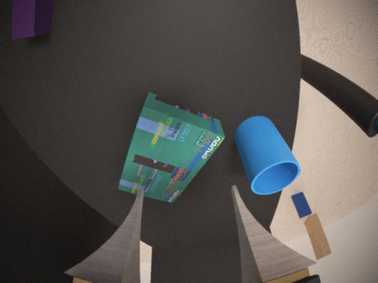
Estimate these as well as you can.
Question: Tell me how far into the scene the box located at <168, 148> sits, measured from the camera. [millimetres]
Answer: 213mm

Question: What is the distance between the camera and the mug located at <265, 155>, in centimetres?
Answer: 18.0cm

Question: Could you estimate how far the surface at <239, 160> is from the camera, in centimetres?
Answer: 29.1cm

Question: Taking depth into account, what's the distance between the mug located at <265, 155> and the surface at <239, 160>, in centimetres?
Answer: 11.3cm

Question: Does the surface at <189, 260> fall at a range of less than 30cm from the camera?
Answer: nope

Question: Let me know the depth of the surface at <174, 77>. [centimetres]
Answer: 19.3cm

